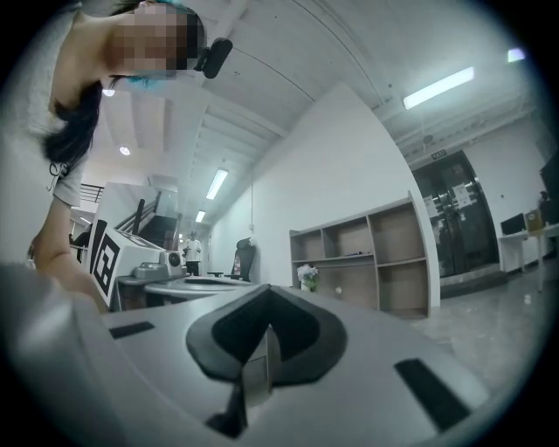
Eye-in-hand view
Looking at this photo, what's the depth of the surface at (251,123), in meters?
1.666 meters

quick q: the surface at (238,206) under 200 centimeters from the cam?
no

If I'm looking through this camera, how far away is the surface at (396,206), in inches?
20.9 inches

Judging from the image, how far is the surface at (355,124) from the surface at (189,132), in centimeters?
213.1 centimeters

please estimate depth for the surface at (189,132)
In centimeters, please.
149.8 centimeters

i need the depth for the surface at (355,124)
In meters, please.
0.879 meters

